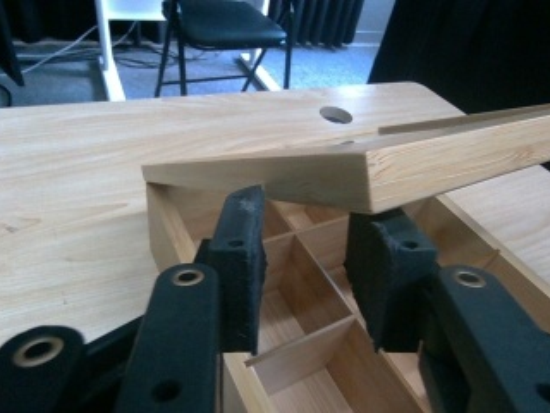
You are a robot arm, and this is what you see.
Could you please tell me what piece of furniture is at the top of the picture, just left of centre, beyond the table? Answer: It is a dark chair with thin black legs.
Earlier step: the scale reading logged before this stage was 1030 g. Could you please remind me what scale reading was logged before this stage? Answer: 1030 g
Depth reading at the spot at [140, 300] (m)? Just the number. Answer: 0.276
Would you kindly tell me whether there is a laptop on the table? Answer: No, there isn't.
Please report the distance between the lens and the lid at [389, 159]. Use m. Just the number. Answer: 0.082
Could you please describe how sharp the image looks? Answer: The image looks a little soft and grainy, though the main objects are still clear.
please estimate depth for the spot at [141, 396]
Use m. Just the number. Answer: 0.046
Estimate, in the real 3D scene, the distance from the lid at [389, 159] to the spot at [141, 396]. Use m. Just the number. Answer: 0.065
